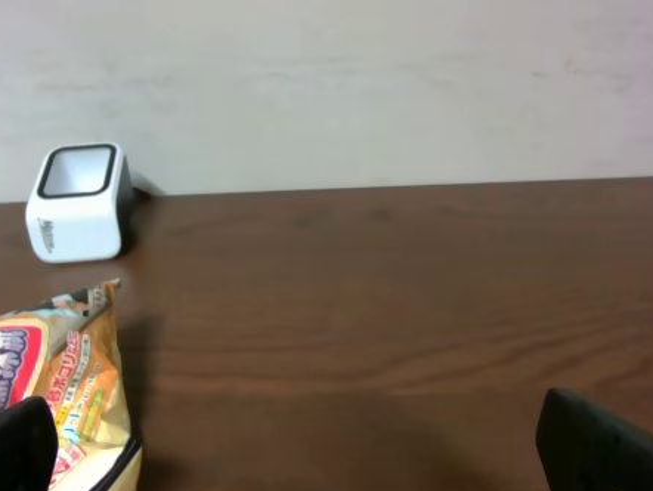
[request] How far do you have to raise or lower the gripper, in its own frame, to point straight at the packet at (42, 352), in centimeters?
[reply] Shift 7.3 cm down.
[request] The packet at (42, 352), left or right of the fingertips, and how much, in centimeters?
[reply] Estimate: 12.9 cm to the left.
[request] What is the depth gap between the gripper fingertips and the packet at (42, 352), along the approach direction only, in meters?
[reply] 0.133 m from the fingertips.
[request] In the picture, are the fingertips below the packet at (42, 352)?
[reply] Yes.
